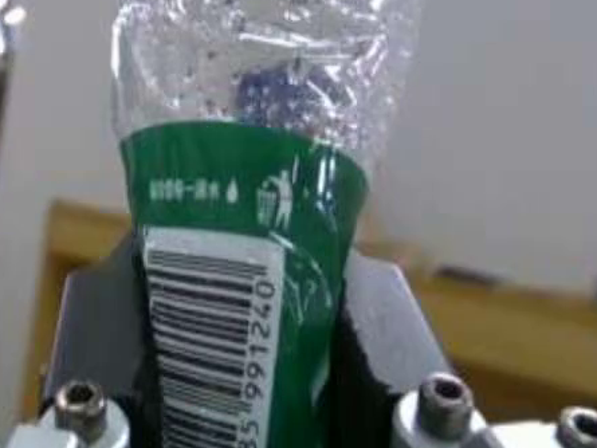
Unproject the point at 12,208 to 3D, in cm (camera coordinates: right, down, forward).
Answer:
(-116.8, -5.3, 252.9)

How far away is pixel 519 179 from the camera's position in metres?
1.67

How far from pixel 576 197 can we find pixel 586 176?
41 mm

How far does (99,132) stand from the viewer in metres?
2.29

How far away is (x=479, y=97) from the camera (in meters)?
1.72

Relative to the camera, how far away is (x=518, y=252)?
165.4 cm

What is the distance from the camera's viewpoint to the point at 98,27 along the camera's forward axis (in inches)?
91.03

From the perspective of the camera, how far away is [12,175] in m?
2.54

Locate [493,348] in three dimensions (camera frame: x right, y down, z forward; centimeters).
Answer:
(33.6, 16.8, 125.4)

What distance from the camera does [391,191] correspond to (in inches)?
69.17

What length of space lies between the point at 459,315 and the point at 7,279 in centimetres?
190.5

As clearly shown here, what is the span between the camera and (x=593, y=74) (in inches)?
64.00

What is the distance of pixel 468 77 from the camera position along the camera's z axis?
1.73 m

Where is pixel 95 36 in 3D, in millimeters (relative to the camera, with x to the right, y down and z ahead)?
(-740, -517, 2328)

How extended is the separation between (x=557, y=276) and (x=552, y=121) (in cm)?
26.8
